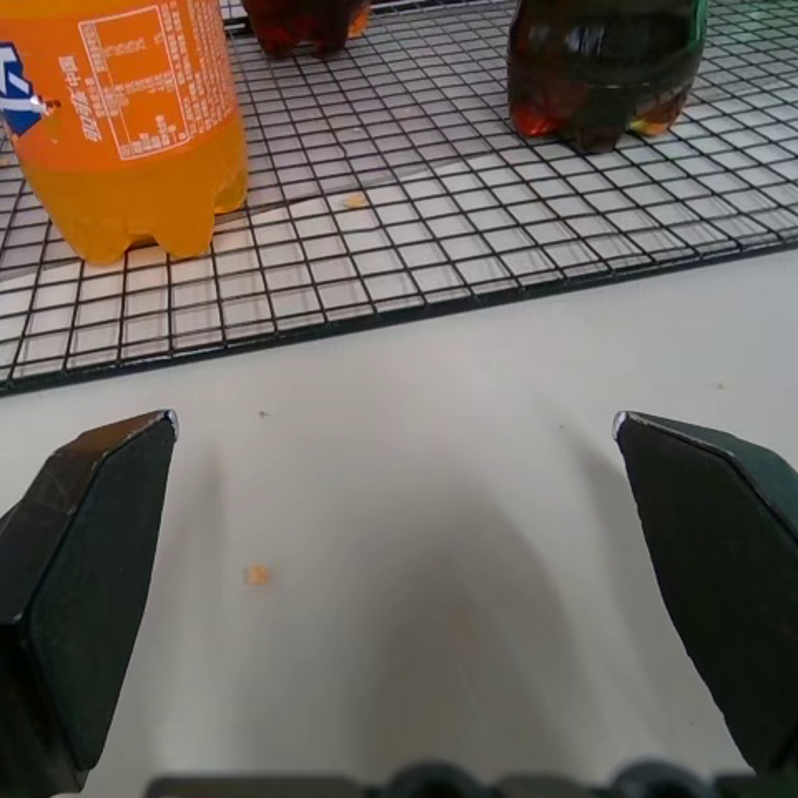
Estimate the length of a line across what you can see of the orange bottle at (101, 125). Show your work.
True span ≈ 5.7 cm
Edges: (9, 132), (239, 117)
Span in pixels = √((239 - 9)² + (132 - 117)²) = 230 px
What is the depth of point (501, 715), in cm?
9.8
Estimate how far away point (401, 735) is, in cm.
9.7
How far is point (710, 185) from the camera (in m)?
0.199
